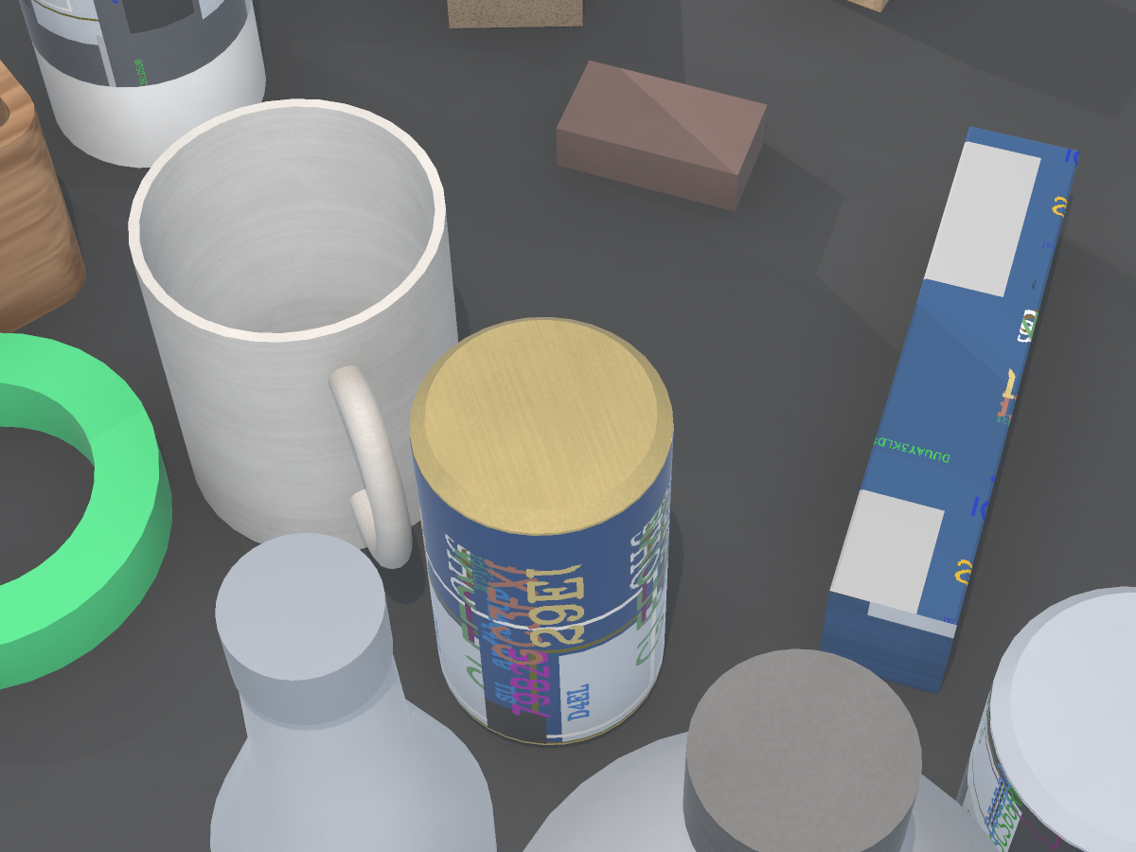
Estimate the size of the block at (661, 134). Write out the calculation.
Real size ~ 6.7 cm
Edge pixels: (565, 109), (756, 159)
Size in the image = sqrt((756 - 565)**2 + (159 - 109)**2) = 197 px
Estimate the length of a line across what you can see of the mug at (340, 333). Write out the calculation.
Real size ~ 8.4 cm
Edge pixels: (159, 351), (456, 323)
Size in the image = sqrt((456 - 159)**2 + (351 - 323)**2) = 298 px
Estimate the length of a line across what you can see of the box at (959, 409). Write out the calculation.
Real size ~ 3.6 cm
Edge pixels: (889, 391), (1009, 422)
Size in the image = sqrt((1009 - 889)**2 + (422 - 391)**2) = 124 px
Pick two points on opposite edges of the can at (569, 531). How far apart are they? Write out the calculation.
Real size ~ 6.4 cm
Edge pixels: (422, 531), (668, 531)
Size in the image = 668 - 422 = 246 px
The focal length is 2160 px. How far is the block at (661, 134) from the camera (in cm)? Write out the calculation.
Distance from the camera = focal length * real size / size in the image = 2160 * 6.7 / 197 = 73.5 cm
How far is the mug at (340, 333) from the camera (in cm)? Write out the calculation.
Distance from the camera = focal length * real size / size in the image = 2160 * 8.4 / 298 = 60.9 cm
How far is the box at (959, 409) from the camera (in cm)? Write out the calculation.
Distance from the camera = focal length * real size / size in the image = 2160 * 3.6 / 124 = 62.7 cm
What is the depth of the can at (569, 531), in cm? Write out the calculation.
Distance from the camera = focal length * real size / size in the image = 2160 * 6.4 / 246 = 56.2 cm
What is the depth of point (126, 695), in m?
0.632
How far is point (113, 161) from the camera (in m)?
0.748
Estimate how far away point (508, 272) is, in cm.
71.9
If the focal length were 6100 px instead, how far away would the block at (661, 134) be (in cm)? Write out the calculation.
Distance from the camera = focal length * real size / size in the image = 6100 * 6.7 / 197 = 207.5 cm
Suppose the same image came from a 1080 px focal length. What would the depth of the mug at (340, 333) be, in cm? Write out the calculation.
Distance from the camera = focal length * real size / size in the image = 1080 * 8.4 / 298 = 30.4 cm
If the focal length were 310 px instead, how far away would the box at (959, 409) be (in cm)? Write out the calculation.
Distance from the camera = focal length * real size / size in the image = 310 * 3.6 / 124 = 9.0 cm
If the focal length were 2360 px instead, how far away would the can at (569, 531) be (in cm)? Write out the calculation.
Distance from the camera = focal length * real size / size in the image = 2360 * 6.4 / 246 = 61.4 cm
